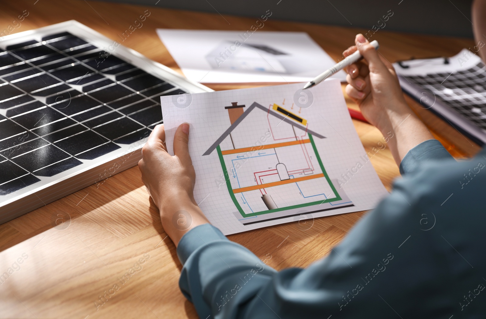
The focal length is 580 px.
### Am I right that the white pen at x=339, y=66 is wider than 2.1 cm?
No

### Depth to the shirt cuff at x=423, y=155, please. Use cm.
77.2 cm

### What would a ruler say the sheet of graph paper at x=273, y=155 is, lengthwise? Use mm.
278 mm

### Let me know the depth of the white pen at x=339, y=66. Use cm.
84.8 cm

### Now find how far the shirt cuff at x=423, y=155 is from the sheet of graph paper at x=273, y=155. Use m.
0.201 m

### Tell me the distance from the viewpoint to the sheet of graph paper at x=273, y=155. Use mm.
751 mm

